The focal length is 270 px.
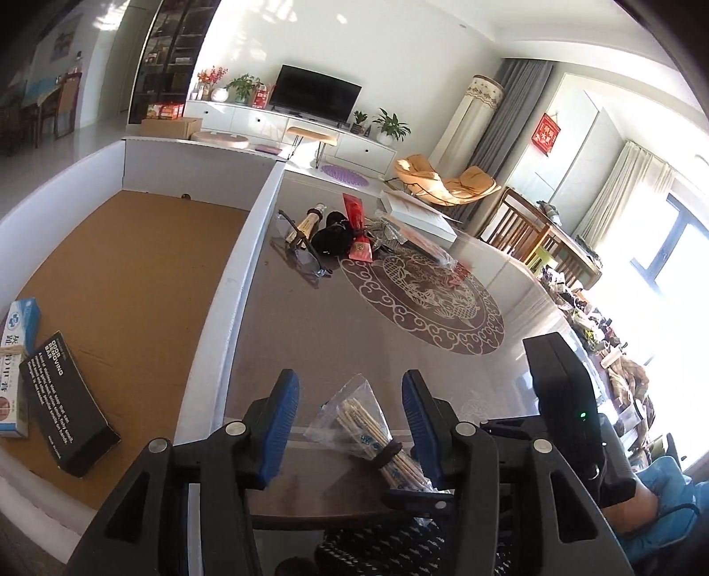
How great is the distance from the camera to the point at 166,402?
180mm

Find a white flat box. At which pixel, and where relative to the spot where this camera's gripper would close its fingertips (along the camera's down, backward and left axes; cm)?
(417,213), offset (-28.7, -55.7, -18.7)

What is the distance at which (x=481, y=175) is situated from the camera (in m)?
2.187

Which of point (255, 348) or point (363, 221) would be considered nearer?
point (255, 348)

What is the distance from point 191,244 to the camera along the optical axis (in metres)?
0.318

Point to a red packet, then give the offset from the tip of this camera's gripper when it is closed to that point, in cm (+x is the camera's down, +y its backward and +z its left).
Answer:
[357, 226], offset (-17.0, -31.5, -1.7)

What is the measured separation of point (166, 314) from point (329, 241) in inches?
10.17

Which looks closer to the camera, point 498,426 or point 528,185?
point 498,426

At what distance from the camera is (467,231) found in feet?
8.735

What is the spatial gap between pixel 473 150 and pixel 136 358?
131.81 inches

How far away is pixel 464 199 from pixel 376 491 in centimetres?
250.9

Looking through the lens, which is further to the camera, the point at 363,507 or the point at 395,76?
the point at 395,76

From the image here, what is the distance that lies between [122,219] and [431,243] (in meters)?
0.620

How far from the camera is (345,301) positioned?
360 millimetres

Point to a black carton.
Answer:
(67, 412)

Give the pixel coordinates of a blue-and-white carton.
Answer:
(18,355)

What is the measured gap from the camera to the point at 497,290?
2.010 ft

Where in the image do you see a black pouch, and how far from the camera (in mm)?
(335, 235), 413 mm

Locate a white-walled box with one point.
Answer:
(248, 275)

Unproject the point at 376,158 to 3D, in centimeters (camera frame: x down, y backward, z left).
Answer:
(-165.6, -270.7, -32.5)

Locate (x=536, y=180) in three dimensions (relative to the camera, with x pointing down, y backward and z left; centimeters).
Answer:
(-138.0, -222.0, -206.1)

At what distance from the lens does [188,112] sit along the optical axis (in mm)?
2019

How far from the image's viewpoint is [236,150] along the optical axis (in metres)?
0.350
